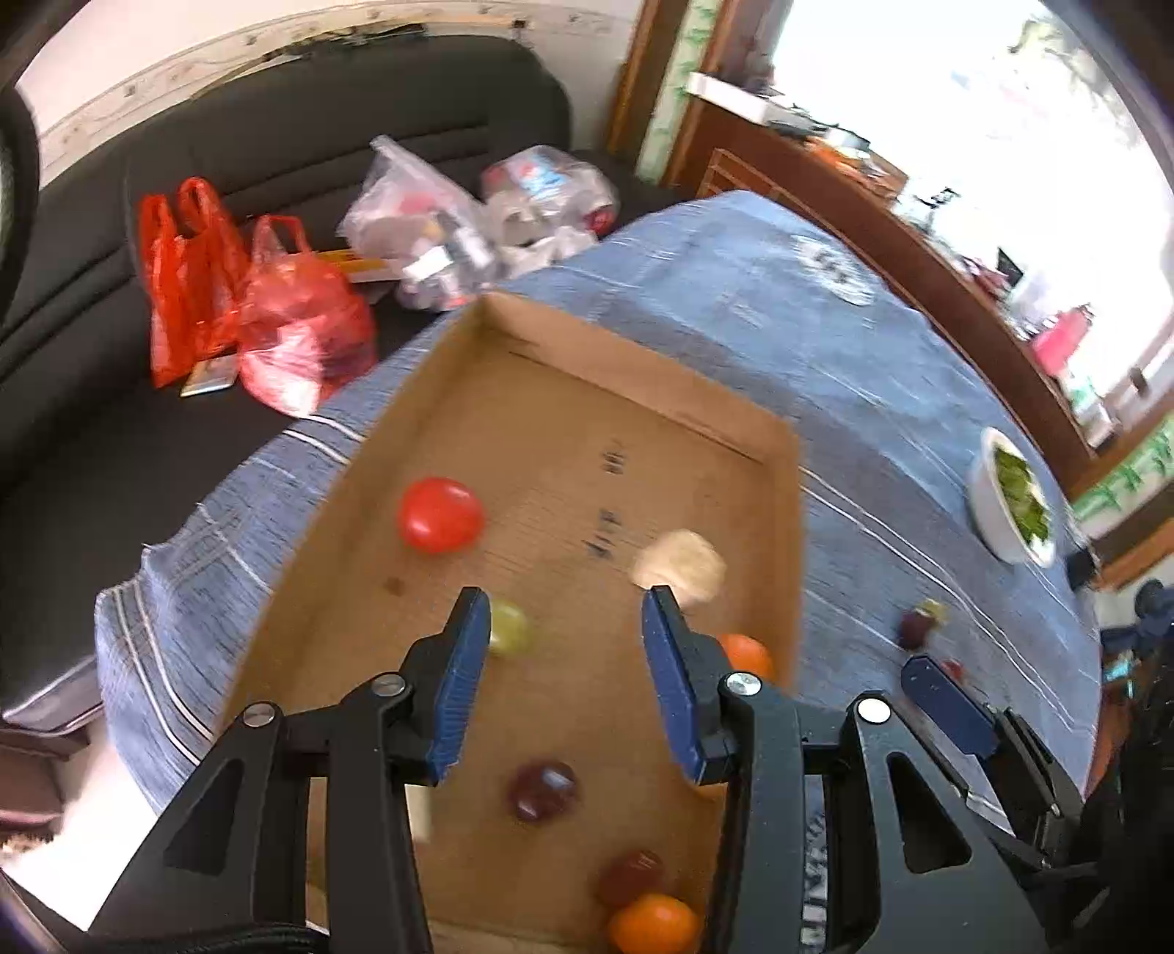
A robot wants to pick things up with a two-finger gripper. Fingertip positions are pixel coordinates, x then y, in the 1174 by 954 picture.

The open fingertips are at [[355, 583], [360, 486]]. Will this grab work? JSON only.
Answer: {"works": false, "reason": "misses"}

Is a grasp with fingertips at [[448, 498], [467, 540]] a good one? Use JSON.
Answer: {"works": false, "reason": "too_narrow"}

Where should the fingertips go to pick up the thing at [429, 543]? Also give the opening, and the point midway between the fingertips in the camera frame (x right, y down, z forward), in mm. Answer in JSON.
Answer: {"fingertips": [[380, 554], [505, 511]], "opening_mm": 60, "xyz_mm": [-53, 23, 193]}

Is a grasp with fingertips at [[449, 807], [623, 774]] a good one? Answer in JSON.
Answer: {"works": true}

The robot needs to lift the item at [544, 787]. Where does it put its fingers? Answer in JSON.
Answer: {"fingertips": [[495, 829], [583, 746]]}

